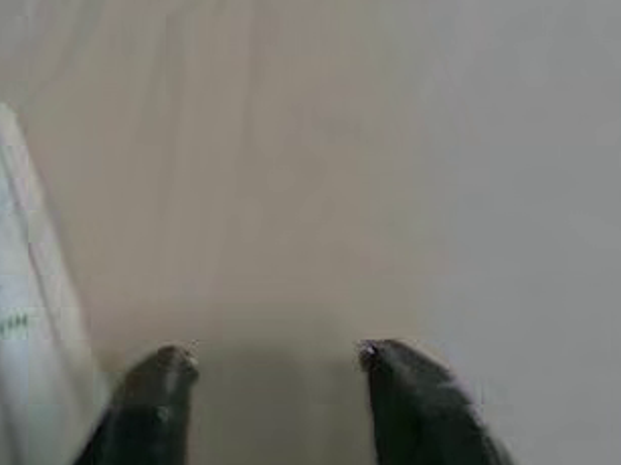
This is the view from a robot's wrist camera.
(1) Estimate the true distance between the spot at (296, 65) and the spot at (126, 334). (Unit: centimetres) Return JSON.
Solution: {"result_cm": 6.0}
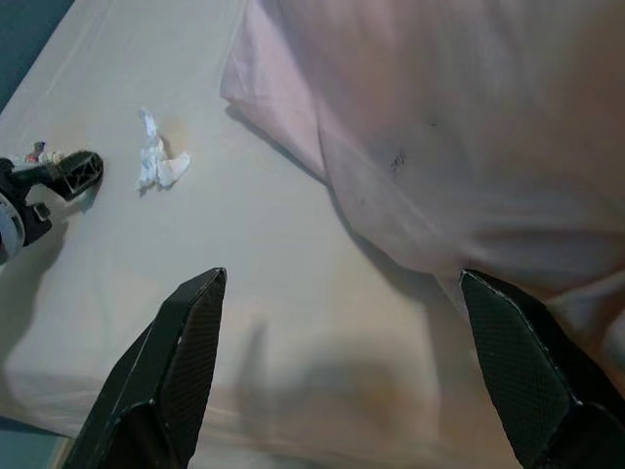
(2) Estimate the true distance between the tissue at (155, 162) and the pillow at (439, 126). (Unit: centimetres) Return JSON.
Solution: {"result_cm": 24.6}
